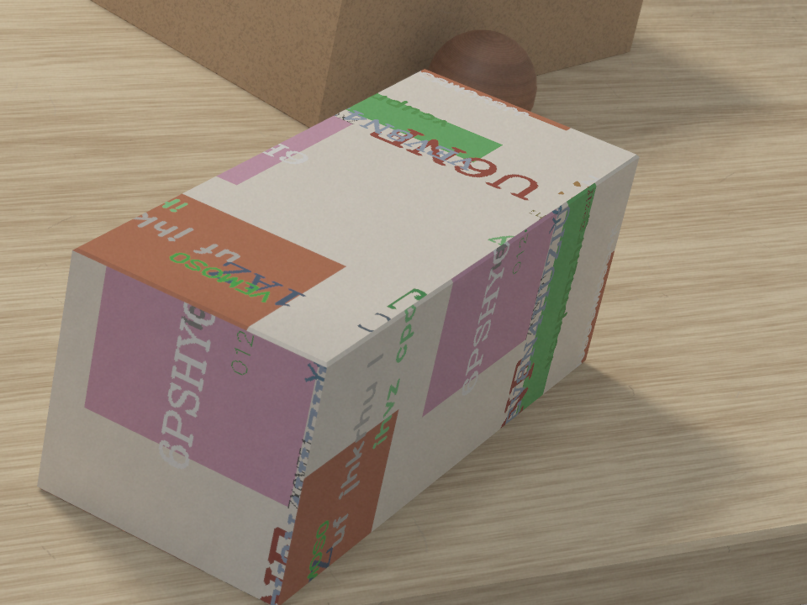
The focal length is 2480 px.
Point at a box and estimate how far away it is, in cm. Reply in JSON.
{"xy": [329, 328], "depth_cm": 59.7}
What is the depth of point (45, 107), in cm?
84.6
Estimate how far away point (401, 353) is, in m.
0.620
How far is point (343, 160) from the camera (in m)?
0.683
